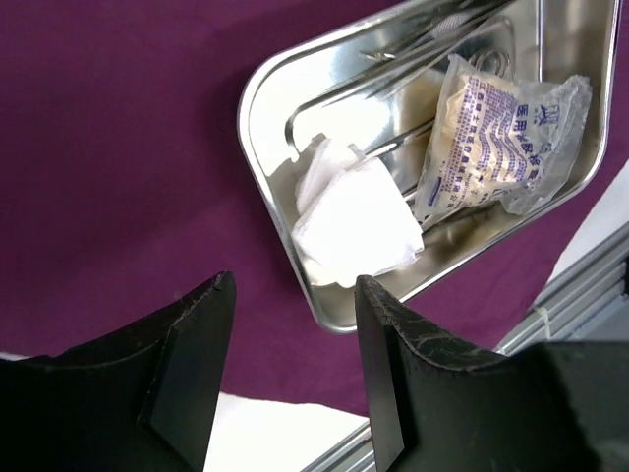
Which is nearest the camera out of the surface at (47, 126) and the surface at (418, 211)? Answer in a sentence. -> The surface at (47, 126) sits closer.
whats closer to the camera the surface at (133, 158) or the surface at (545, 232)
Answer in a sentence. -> The surface at (133, 158) is nearer the lens.
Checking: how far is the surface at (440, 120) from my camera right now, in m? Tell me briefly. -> 0.228 metres, roughly.
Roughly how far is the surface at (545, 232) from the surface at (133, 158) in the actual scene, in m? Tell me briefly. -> 0.344 metres
